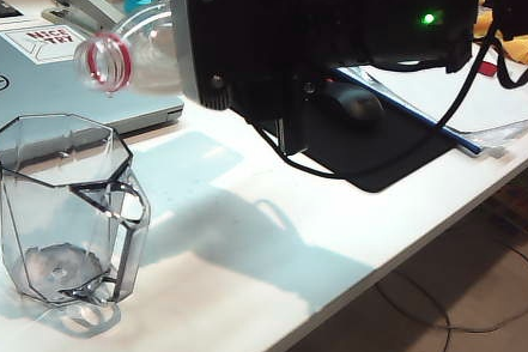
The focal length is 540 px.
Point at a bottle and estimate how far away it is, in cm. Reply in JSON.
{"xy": [115, 64], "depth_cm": 33.3}
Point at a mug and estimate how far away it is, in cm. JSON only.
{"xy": [72, 212], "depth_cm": 30.3}
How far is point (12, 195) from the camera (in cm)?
30.3
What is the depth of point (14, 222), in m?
0.31
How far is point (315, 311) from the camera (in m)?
0.39
